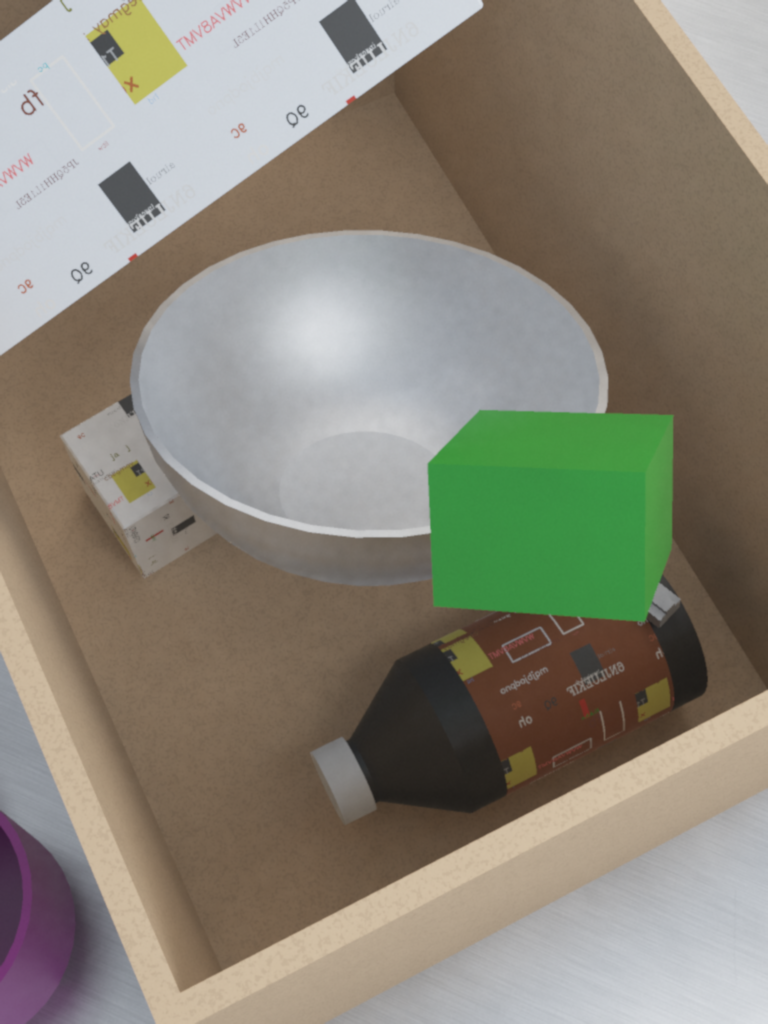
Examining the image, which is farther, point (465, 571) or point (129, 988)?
point (129, 988)

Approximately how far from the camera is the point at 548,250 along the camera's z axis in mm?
599

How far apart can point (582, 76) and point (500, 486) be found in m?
0.19

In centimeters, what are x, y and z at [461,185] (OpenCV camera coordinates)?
(3.6, -15.3, 66.5)

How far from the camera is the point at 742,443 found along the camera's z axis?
19.95 inches

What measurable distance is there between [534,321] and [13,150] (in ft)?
0.69

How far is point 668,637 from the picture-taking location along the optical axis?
526mm

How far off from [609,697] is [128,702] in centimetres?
19.5

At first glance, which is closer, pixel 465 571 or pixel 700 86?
pixel 465 571

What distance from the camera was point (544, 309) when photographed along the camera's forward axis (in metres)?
0.53

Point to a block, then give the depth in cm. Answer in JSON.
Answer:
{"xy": [552, 513], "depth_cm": 37.6}

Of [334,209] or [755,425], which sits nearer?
[755,425]

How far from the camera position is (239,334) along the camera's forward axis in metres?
0.55

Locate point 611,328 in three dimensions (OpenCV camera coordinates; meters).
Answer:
(0.092, -0.074, 0.572)

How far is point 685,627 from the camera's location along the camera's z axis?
52.7cm

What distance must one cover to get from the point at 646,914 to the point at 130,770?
0.21 metres

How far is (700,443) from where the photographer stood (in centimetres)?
54.0

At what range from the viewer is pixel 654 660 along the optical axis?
52.5cm
